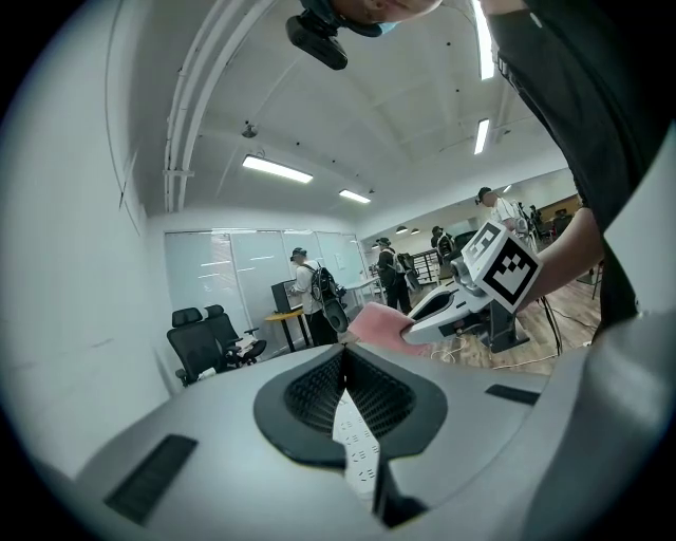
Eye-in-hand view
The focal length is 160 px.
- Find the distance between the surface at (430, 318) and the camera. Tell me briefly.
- Relative to the camera, the surface at (430, 318) sits at a depth of 18.9 centimetres.
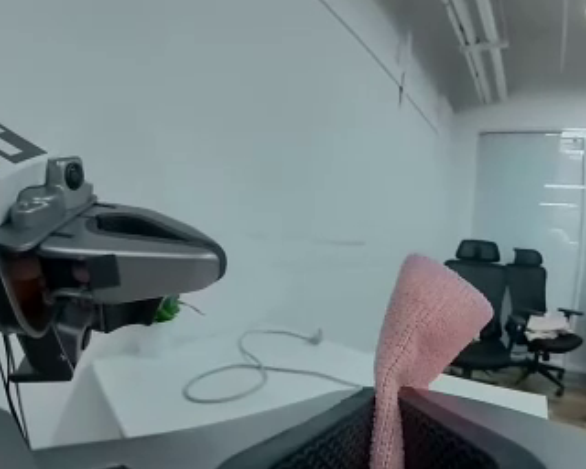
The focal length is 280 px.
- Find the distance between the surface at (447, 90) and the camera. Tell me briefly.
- Relative to the camera, the surface at (447, 90) sits at a depth of 242.4 centimetres.
